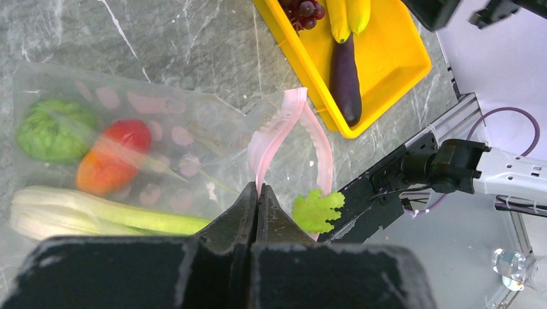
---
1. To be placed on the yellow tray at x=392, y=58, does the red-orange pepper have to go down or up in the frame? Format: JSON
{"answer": "up"}
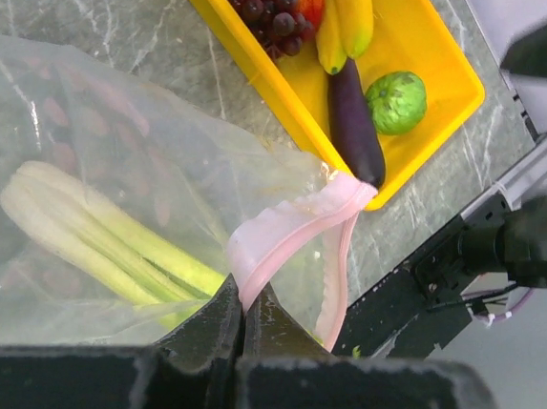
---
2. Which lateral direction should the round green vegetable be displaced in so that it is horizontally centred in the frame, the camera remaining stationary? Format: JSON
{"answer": "left"}
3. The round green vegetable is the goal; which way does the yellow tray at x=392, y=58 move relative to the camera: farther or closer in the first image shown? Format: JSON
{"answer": "closer"}
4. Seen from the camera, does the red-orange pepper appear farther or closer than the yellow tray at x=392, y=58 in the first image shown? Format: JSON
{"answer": "closer"}
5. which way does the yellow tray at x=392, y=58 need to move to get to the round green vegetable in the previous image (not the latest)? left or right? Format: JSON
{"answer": "left"}
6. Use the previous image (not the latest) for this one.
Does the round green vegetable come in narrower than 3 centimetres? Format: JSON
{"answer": false}
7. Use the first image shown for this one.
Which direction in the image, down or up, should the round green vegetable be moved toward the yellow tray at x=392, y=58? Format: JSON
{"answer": "up"}
